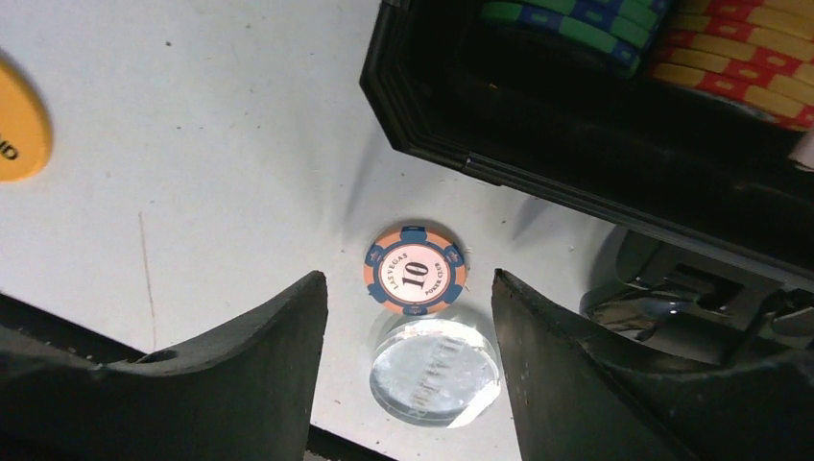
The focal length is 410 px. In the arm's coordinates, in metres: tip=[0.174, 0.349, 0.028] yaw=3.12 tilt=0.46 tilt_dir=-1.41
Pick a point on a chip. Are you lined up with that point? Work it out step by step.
Chip: at (414, 259)
Spot straight below the gripper: (412, 262)
Gap right in the picture ≈ 0.000 m
Gap up in the picture ≈ 0.001 m
Picture right, in the arm's axes = (cos(yaw), sin(yaw)) = (cos(3.12), sin(3.12)) = (-1.000, 0.022)
Picture up, in the arm's axes = (-sin(yaw), cos(yaw)) = (-0.022, -1.000)
Move = gap right · picture right + gap up · picture up = 0.000 · (-1.000, 0.022) + 0.001 · (-0.022, -1.000) = (0.000, -0.001) m
Target = tip + move = (0.174, 0.349) + (0.000, -0.001) = (0.174, 0.348) m
Length of the move = √(0.000² + (-0.001)²) = 0.001 m
Lined up (within 0.02 m)? 0.001 < 0.02, so yes
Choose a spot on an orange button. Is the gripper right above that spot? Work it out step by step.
Orange button: at (24, 119)
Spot straight below the gripper: (412, 262)
Gap right in the picture ≈ -0.133 m
Gap up in the picture ≈ 0.054 m
Picture right, in the arm's axes = (cos(yaw), sin(yaw)) = (cos(3.12), sin(3.12)) = (-1.000, 0.022)
Picture up, in the arm's axes = (-sin(yaw), cos(yaw)) = (-0.022, -1.000)
Move = gap right · picture right + gap up · picture up = -0.133 · (-1.000, 0.022) + 0.054 · (-0.022, -1.000) = (0.132, -0.057) m
Target = tip + move = (0.174, 0.349) + (0.132, -0.057) = (0.306, 0.292) m
Length of the move = √(0.132² + (-0.057)²) = 0.144 m
Lined up (within 0.02 m)? 0.144 ≥ 0.02, so no
